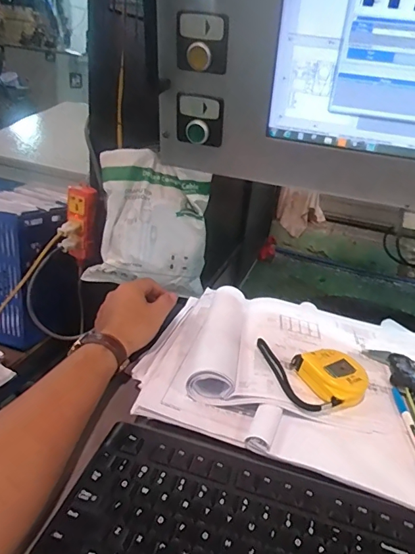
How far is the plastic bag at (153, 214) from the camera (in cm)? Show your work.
Endpoints: (142, 149), (121, 284)
Actual span: about 25.1 cm
Apparent span = sqrt((142 - 121)^2 + (284 - 149)^2) = 137 px
Focal length: about 430 px
Distance from the camera = focal length * actual span / apparent span = 430 * 25.1 / 137 = 78.8 cm
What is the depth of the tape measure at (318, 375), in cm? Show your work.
Endpoints: (263, 357), (367, 374)
Actual span: about 12.0 cm
Apparent span = sqrt((367 - 263)^2 + (374 - 357)^2) = 105 px
Distance from the camera = focal length * actual span / apparent span = 430 * 12.0 / 105 = 49.1 cm
